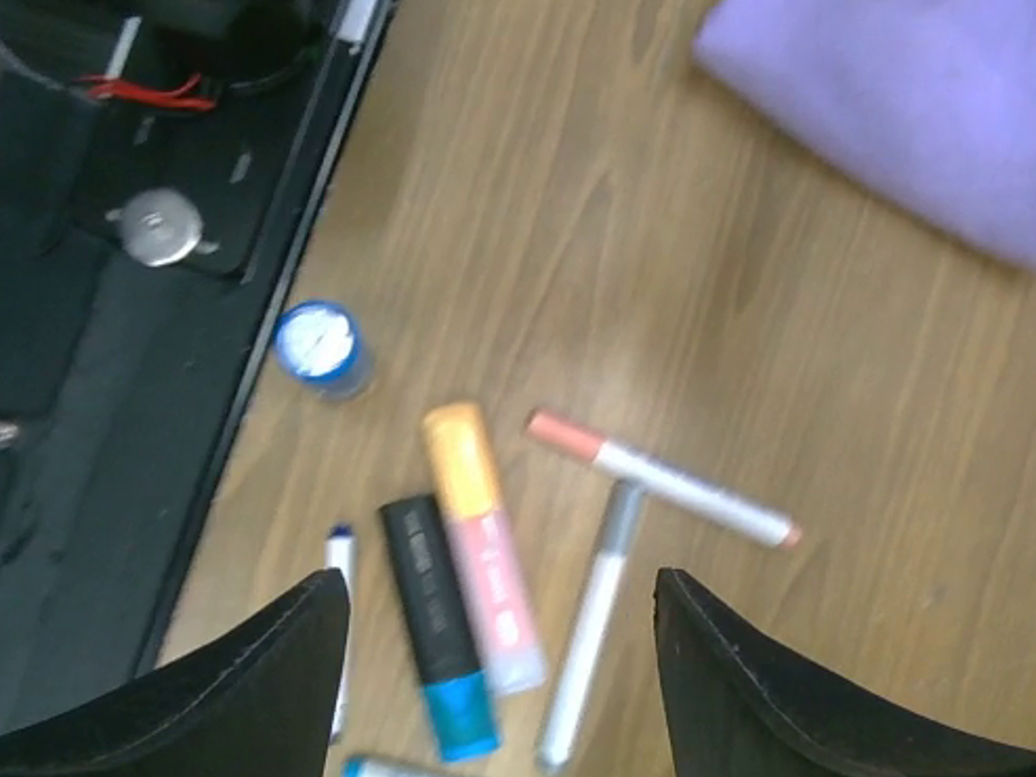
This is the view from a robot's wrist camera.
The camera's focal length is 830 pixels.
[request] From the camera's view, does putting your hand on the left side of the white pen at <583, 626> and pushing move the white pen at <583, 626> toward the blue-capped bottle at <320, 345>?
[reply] no
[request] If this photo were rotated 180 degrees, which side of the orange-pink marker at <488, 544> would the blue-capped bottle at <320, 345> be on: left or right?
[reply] right
